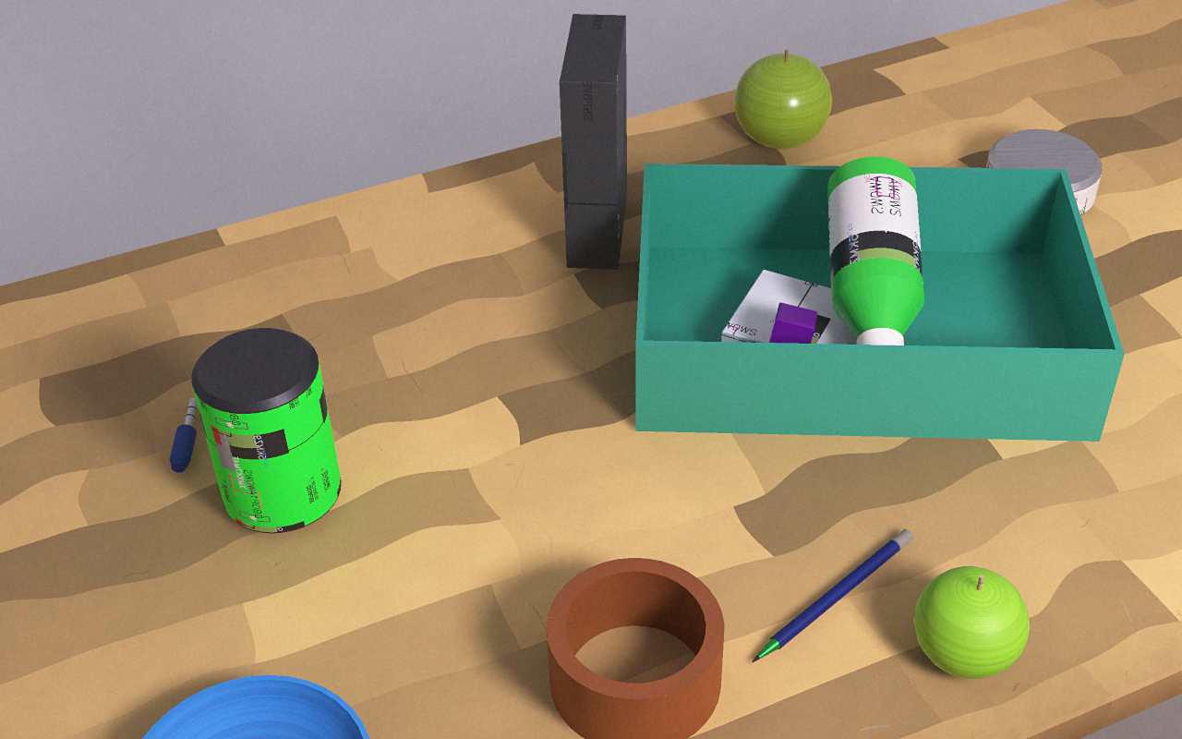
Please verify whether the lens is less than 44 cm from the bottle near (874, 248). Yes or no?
no
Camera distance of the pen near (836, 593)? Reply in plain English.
From the lens, the pen near (836, 593) is about 88.0 cm away.
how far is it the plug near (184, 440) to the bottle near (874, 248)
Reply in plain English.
A straight line from the plug near (184, 440) to the bottle near (874, 248) would be 46.4 cm long.
